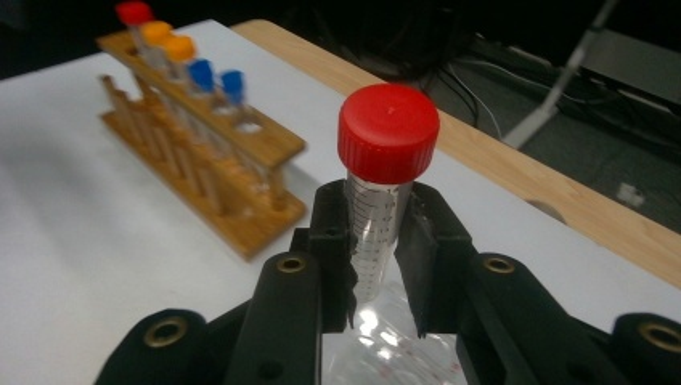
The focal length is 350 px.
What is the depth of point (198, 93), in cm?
27.7
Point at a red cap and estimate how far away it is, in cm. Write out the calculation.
Position in the image: (389, 122)
Edge pixels: (385, 184), (391, 86)
Size in the image = √((391 − 385)² + (184 − 86)²) = 98 px
Real size ≈ 1.8 cm
Distance from the camera = focal length × real size ÷ size in the image = 350 × 1.8 ÷ 98 = 6.4 cm
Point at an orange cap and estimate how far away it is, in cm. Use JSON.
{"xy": [179, 44], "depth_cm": 24.9}
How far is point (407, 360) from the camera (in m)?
0.233
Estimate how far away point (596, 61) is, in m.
1.324
